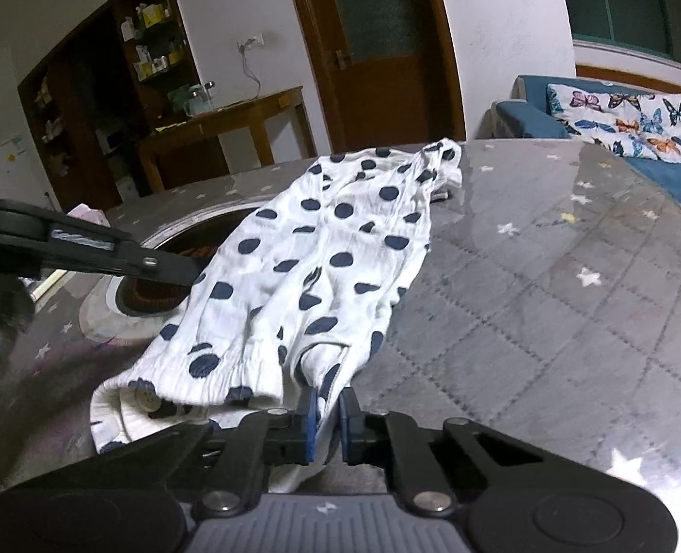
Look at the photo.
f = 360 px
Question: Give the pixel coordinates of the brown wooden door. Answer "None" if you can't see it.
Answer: (x=375, y=60)

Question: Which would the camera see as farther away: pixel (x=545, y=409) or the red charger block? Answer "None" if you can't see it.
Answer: None

